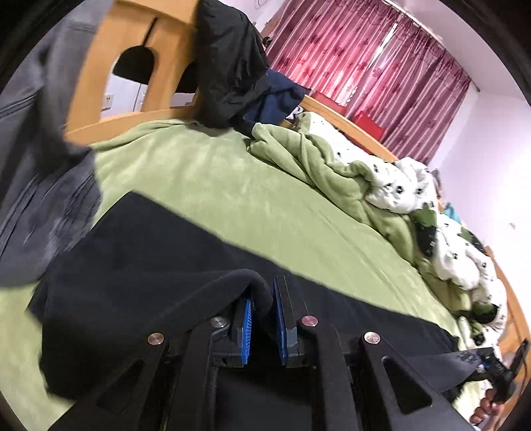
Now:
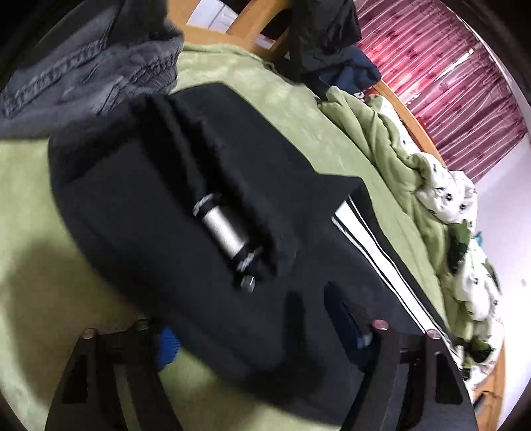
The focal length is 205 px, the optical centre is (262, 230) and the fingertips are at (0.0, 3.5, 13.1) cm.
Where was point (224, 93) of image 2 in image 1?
[135, 202]
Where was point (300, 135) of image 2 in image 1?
[219, 202]
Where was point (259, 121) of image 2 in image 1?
[168, 219]
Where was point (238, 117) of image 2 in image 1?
[147, 227]
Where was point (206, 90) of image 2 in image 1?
[120, 206]
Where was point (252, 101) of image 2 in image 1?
[163, 195]
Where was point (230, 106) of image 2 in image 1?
[142, 214]
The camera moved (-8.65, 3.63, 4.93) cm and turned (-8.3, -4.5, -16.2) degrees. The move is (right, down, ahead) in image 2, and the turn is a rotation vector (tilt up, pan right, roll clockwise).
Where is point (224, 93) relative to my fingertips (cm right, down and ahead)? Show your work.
Same point in image 1: (135, 202)
Lens distortion: too large to triangulate
Depth by eye ~ 17.8 cm
Right of the camera ~ -4.0 cm
Down from the camera ~ -14.4 cm
Offset = (right, down, depth) - fingertips = (-4.0, -14.4, 17.8) - (0.0, 3.5, 13.1) = (-4.0, -17.9, 4.7) cm
Between the fingers? no
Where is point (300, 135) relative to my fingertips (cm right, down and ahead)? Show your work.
Same point in image 1: (219, 202)
Lens distortion: too large to triangulate
Depth by eye ~ 29.6 cm
Right of the camera ~ 6.1 cm
Down from the camera ~ -15.1 cm
Offset = (right, down, depth) - fingertips = (6.1, -15.1, 29.6) - (0.0, 3.5, 13.1) = (6.1, -18.6, 16.5) cm
Between the fingers? no
